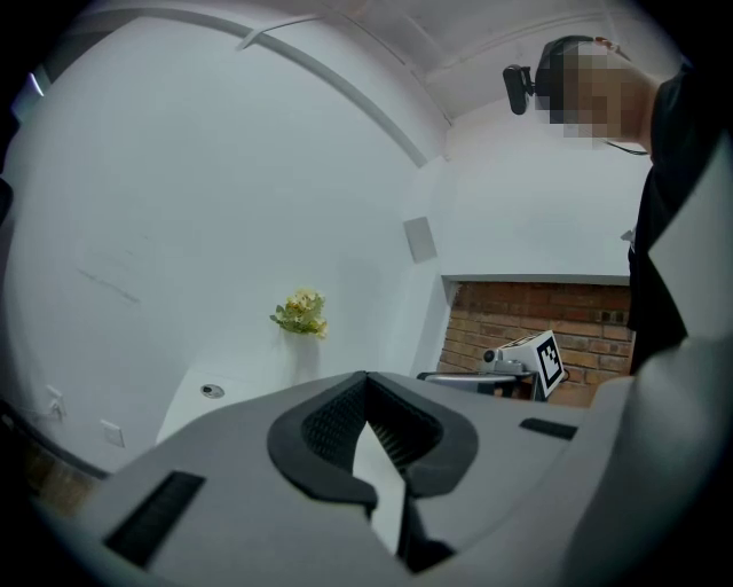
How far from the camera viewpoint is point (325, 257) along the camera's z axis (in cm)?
61.0

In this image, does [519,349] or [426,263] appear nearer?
[519,349]

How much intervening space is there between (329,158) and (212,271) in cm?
58.9

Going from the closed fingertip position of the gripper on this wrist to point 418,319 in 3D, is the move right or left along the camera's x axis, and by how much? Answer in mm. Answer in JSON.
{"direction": "right", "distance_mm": 231}

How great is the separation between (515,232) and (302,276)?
88.2 cm

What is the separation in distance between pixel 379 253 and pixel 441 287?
1.151 ft

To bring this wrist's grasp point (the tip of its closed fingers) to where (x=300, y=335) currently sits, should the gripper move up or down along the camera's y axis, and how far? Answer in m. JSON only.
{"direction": "down", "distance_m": 0.061}

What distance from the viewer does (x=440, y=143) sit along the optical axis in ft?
3.291

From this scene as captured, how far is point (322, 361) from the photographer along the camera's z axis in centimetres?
61.5

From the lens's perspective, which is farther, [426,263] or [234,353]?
[426,263]

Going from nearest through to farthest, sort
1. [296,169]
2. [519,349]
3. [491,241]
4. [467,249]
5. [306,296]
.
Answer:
[519,349] → [306,296] → [296,169] → [491,241] → [467,249]

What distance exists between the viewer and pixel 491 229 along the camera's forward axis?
67.2 centimetres

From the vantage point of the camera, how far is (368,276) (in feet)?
2.385

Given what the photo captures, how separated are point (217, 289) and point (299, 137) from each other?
61.7 cm

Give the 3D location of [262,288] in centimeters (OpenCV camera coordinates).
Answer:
(-32.0, -1.0, 48.9)

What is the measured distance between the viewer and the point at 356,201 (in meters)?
0.677

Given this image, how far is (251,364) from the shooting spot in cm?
46.5

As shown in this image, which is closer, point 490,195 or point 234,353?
point 234,353

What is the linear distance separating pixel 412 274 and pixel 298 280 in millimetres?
569

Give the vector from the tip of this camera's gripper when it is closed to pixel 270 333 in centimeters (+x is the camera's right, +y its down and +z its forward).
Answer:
(-31.2, 7.9, 39.3)

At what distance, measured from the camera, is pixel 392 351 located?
2.608 feet

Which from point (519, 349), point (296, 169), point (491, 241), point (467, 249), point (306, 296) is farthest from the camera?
point (467, 249)

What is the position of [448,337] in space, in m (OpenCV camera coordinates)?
(0.418, 0.234, 0.815)

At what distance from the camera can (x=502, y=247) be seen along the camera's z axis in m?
0.617

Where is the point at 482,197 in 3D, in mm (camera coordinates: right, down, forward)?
(615, -497, 745)

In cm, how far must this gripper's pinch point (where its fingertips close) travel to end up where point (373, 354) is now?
69.2

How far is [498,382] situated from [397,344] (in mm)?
671
